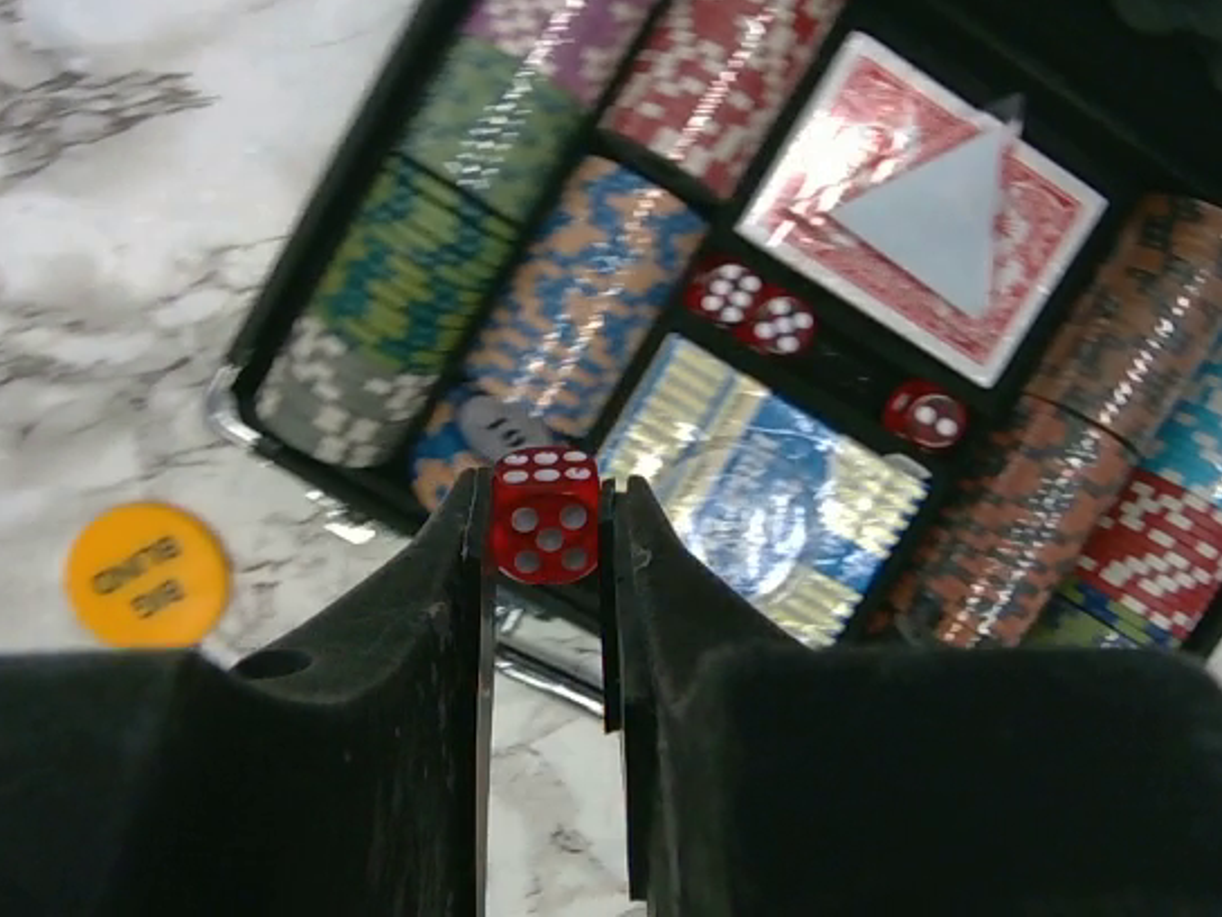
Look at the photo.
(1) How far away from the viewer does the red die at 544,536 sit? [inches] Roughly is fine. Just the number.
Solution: 6
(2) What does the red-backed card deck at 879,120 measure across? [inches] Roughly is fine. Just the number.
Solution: 4
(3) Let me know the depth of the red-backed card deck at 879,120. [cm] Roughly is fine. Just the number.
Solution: 25
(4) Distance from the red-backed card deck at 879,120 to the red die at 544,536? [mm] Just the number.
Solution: 167
